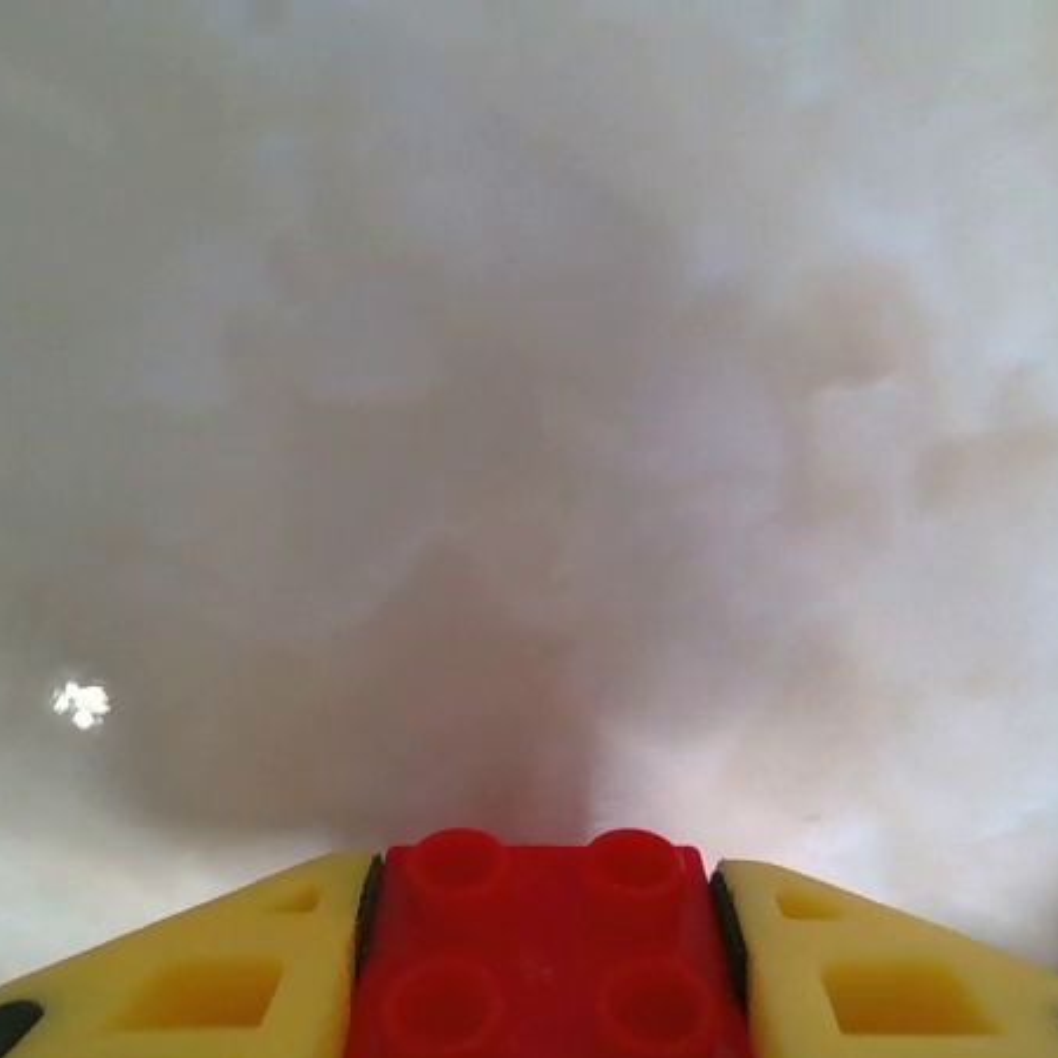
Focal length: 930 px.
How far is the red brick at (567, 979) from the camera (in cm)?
7.2
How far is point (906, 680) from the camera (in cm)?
11.7
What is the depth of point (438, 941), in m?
0.075
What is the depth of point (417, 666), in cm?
10.1
